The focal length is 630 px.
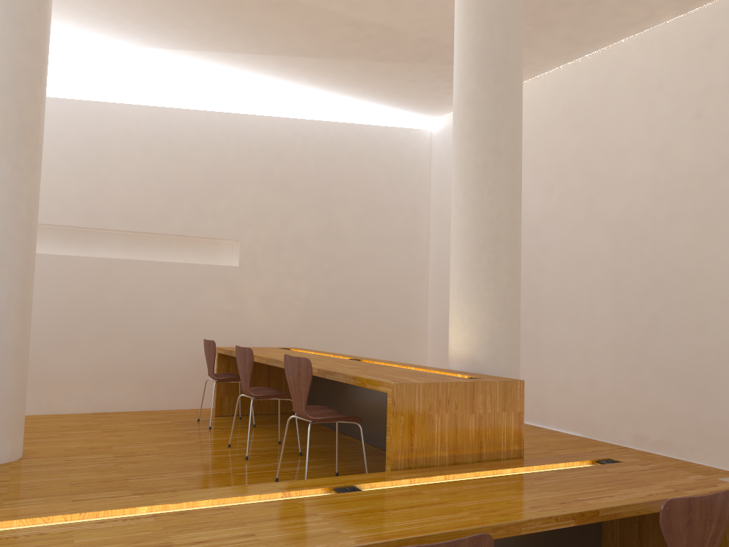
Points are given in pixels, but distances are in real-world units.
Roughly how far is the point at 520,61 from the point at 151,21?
3.02 metres

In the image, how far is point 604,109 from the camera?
5.09 metres

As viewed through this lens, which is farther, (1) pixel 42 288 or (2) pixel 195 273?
(2) pixel 195 273

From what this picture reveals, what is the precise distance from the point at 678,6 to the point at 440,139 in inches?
124

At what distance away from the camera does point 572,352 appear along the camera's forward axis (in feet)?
17.2

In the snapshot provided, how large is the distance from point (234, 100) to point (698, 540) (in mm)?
5630

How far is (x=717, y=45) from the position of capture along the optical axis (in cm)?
425

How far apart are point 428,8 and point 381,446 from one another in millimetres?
3174

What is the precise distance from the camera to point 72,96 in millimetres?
5758

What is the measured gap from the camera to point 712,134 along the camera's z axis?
4.24m

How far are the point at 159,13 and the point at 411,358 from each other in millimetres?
4271

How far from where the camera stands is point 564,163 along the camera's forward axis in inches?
215

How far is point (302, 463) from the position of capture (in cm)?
388

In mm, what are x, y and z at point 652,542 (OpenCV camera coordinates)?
(1370, 1279, 3004)

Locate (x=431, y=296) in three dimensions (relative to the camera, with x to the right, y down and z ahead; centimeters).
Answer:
(76, 26, 720)

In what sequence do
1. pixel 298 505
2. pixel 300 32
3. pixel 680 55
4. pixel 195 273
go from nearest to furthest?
pixel 298 505 → pixel 680 55 → pixel 300 32 → pixel 195 273

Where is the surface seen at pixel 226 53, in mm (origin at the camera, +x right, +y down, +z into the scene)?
(-1227, -1952, 5594)

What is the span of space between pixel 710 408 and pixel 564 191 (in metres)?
2.11

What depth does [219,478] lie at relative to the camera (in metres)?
3.46

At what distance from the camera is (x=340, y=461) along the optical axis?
156 inches

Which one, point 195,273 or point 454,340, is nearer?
point 454,340

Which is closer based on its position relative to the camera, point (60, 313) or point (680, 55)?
point (680, 55)

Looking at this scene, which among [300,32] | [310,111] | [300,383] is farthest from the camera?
[310,111]
